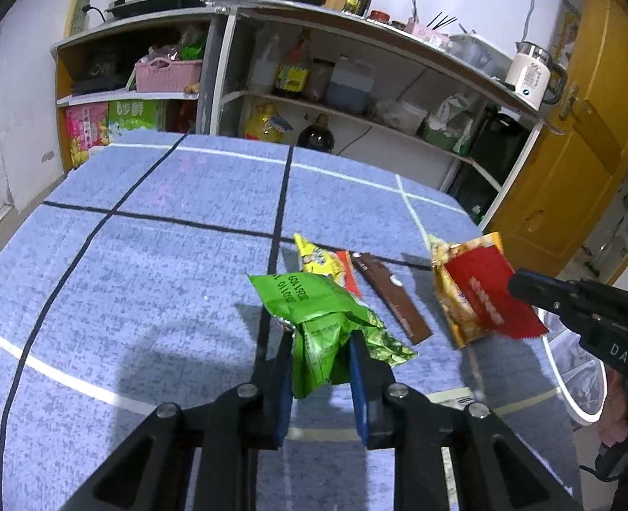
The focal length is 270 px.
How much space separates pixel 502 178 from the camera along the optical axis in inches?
32.93

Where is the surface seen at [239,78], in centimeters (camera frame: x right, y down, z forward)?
(-26.8, -63.2, 78.4)

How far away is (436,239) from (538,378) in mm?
202

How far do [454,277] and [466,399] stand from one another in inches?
3.76

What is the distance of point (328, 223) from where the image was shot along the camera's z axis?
0.263 metres

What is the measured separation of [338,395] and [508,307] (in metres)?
0.138

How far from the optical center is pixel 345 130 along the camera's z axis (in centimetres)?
109.2

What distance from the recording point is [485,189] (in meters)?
0.939

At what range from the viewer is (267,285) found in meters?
0.120

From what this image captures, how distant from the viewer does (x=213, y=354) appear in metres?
0.139

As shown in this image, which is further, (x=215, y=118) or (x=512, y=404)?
(x=215, y=118)

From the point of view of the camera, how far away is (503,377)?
17.1cm

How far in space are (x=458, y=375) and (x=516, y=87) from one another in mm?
882

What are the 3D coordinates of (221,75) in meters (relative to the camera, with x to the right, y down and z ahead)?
(-0.261, -0.507, 0.601)

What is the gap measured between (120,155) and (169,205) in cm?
15.6

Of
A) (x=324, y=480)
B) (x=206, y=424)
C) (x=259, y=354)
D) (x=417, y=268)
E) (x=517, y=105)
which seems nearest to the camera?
(x=206, y=424)

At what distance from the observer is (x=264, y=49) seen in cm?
74.2

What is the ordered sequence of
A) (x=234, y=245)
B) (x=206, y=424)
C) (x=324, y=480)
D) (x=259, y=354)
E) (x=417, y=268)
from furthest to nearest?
(x=417, y=268), (x=234, y=245), (x=259, y=354), (x=324, y=480), (x=206, y=424)

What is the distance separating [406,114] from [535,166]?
566 millimetres

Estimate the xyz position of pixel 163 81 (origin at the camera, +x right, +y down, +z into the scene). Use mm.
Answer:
(-437, -509, 569)

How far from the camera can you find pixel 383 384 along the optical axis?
0.252 feet

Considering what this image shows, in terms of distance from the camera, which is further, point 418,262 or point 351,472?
point 418,262

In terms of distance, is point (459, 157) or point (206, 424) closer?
point (206, 424)
